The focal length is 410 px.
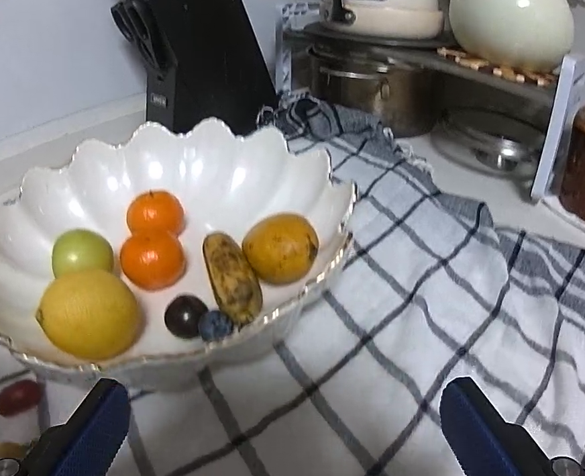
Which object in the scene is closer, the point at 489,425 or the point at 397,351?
the point at 489,425

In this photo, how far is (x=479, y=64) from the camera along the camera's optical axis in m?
0.401

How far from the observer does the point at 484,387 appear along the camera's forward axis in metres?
0.225

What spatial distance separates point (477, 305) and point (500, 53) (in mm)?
299

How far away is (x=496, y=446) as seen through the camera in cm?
7.3

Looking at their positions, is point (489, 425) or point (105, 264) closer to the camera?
point (489, 425)

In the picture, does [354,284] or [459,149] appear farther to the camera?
[459,149]

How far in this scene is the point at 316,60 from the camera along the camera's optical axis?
1.754 ft

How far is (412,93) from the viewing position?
0.505m

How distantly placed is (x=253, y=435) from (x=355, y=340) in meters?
0.092

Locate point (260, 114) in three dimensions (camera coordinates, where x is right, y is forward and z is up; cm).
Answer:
(-4.1, 52.3, 16.1)

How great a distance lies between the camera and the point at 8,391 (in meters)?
0.198

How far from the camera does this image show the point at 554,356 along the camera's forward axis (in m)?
0.236

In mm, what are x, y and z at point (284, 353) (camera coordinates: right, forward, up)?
(-5, 251, -72)

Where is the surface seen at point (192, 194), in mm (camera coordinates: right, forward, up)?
(-92, 373, 41)

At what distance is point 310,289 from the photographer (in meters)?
0.209

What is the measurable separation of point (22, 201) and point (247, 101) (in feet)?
0.996

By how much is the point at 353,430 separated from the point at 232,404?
0.070 metres

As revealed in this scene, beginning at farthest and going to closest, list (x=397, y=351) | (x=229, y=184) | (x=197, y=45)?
(x=197, y=45) > (x=229, y=184) > (x=397, y=351)

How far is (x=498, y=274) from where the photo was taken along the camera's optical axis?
0.298 meters

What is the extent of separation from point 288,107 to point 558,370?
0.427 m

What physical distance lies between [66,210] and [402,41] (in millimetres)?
427

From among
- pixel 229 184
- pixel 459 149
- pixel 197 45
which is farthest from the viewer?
pixel 459 149
